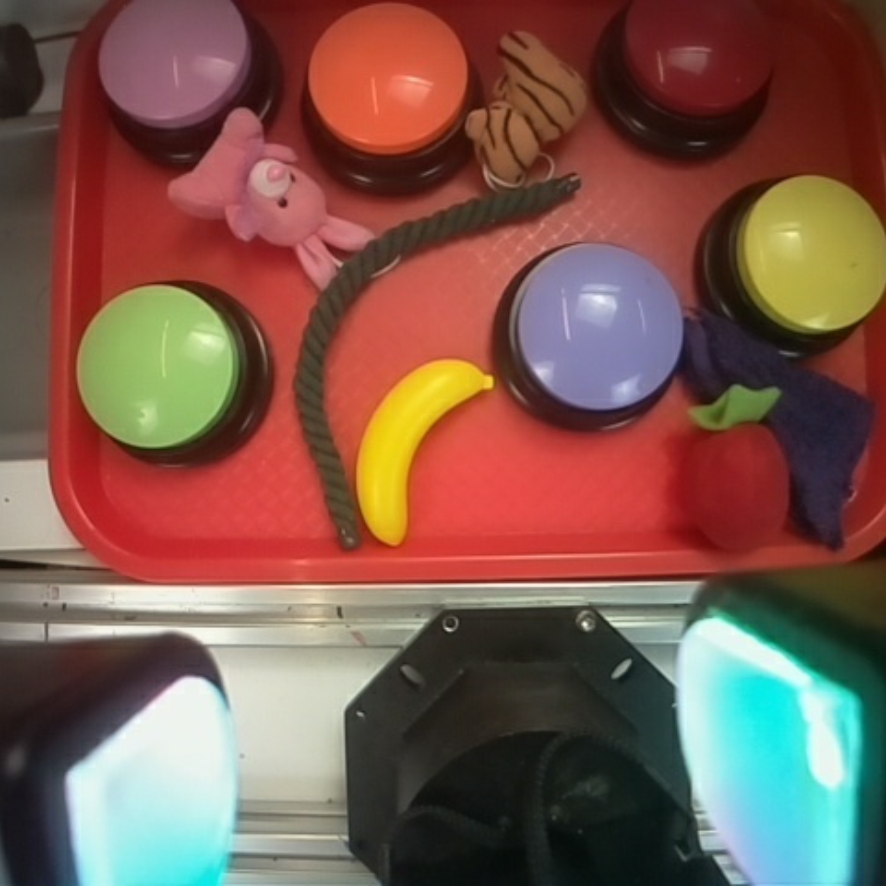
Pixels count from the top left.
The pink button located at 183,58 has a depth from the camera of 10 in.
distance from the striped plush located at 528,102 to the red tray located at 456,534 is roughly 8 in
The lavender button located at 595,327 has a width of 3 in.
